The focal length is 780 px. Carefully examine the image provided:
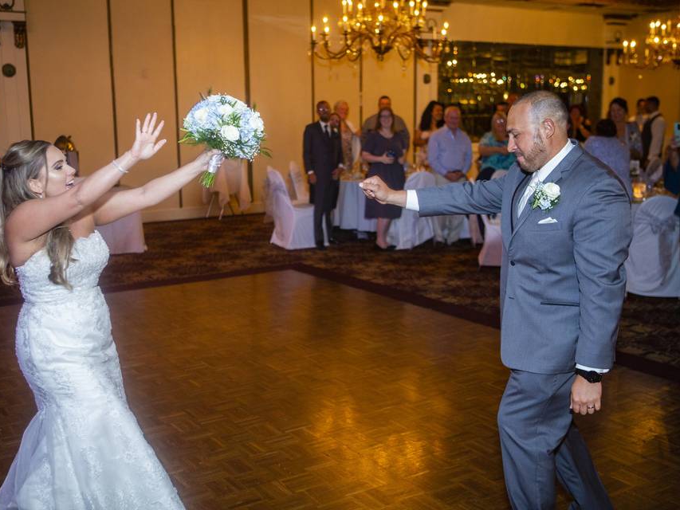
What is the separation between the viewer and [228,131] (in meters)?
2.65

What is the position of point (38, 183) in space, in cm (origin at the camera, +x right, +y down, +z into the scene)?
(-106, -25, 271)

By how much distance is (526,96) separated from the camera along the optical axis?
254 centimetres

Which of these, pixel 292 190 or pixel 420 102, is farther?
pixel 420 102

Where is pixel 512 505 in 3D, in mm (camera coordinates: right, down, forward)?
(593, 860, 2675)

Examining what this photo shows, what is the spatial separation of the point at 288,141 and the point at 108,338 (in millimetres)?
10597

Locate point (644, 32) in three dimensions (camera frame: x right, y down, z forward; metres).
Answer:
(6.60, -4.83, 16.97)

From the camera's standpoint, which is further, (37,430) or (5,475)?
(5,475)

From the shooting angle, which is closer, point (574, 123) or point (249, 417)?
point (249, 417)

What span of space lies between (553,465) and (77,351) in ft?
5.54

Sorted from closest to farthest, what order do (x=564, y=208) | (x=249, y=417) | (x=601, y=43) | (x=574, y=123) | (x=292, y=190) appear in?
(x=564, y=208), (x=249, y=417), (x=292, y=190), (x=574, y=123), (x=601, y=43)

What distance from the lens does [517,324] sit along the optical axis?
8.60 feet

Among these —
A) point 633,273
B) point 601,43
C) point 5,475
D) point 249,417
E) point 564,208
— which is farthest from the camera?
point 601,43

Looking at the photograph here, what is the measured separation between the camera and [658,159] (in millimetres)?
8300

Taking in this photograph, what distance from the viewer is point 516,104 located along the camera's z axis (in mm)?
2554

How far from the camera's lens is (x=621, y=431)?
399 cm

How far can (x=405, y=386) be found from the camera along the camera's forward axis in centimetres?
470

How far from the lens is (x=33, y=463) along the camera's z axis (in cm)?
277

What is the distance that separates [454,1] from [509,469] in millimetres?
13391

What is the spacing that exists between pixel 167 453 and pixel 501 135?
602cm

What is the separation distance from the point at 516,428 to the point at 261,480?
4.39 ft

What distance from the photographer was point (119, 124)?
38.4 ft

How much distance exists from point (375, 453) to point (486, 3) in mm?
12994
